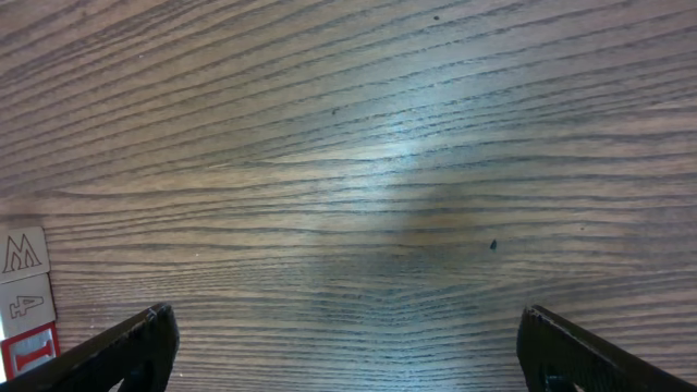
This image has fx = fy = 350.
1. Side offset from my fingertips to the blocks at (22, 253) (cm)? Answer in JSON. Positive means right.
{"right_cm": -19.6}
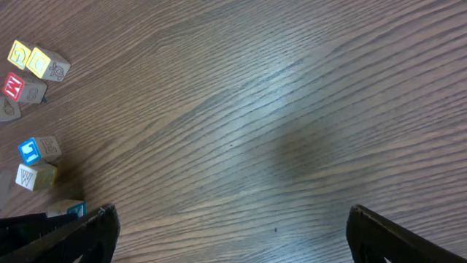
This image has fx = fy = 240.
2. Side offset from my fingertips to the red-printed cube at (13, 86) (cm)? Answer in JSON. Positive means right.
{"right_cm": -28.7}
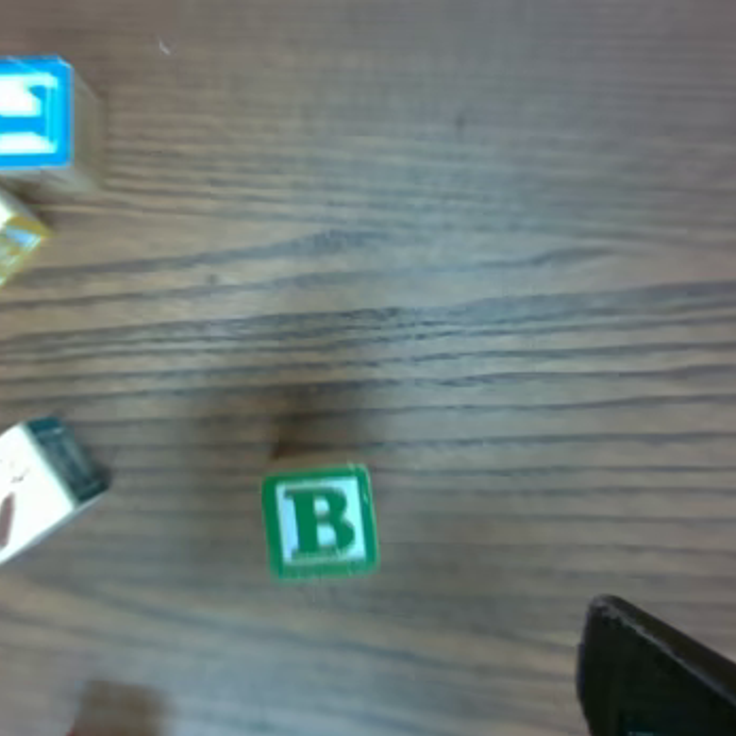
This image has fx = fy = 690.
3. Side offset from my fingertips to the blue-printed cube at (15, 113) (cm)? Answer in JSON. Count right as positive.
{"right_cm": -7.3}
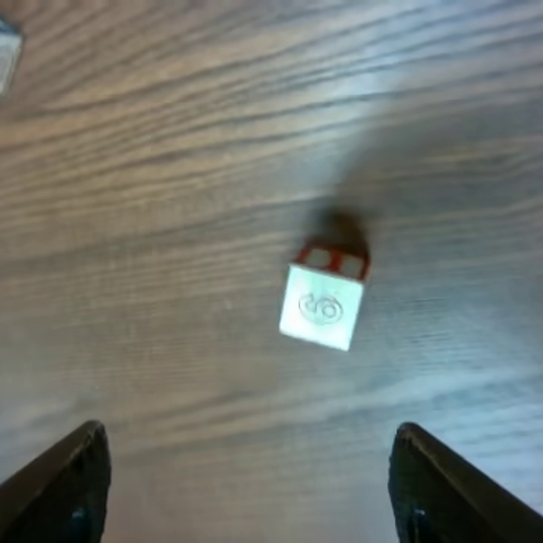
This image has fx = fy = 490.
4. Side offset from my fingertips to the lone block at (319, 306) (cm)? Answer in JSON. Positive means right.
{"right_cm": 2.7}
